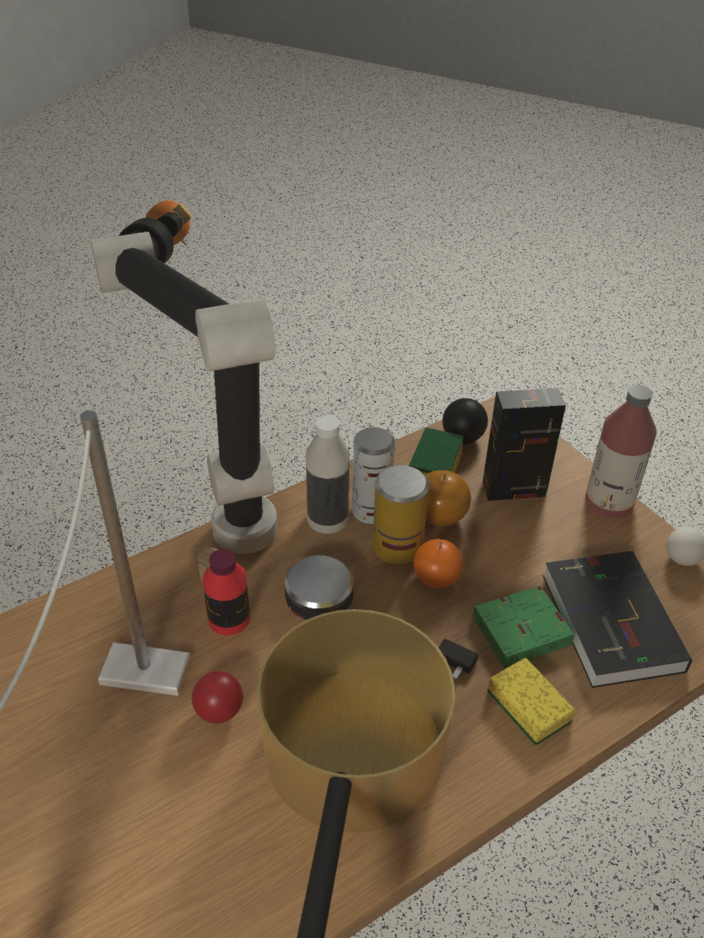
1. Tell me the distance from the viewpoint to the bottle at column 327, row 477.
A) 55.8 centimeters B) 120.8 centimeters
B
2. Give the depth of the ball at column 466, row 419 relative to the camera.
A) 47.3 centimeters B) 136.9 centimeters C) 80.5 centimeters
B
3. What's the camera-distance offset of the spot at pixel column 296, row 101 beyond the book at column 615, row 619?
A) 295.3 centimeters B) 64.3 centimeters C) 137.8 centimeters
A
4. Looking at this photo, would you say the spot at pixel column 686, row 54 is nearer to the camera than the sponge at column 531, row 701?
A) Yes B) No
B
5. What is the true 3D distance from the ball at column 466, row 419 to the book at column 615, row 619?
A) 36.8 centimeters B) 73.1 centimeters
A
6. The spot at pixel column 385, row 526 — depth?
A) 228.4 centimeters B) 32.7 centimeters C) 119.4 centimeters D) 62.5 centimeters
C
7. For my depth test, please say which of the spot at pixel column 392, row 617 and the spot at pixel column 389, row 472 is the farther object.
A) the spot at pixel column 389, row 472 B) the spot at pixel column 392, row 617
A
